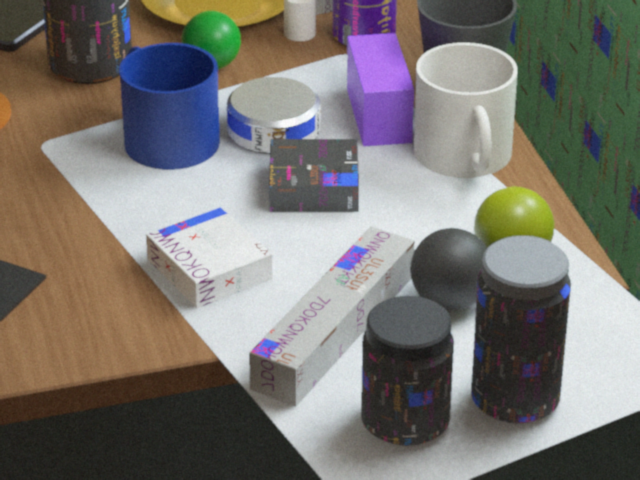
Answer this for the image: the ball @ column 214, row 36 closer to the camera than the box @ column 209, row 257?
a. No b. Yes
Answer: a
Guess how far the mug @ column 461, row 118 is from the lens.
a. 17.1 feet b. 3.3 feet c. 9.9 feet d. 5.7 feet
Answer: d
how about pixel column 471, row 37, is it farther than 10 feet from the camera
a. No b. Yes
Answer: a
Is the camera more than 10 feet away from pixel column 349, row 355?
a. Yes b. No
Answer: b
Pixel column 419, row 167 and pixel column 528, row 26: which one is nearer to the camera?
a. pixel column 528, row 26 b. pixel column 419, row 167
Answer: b
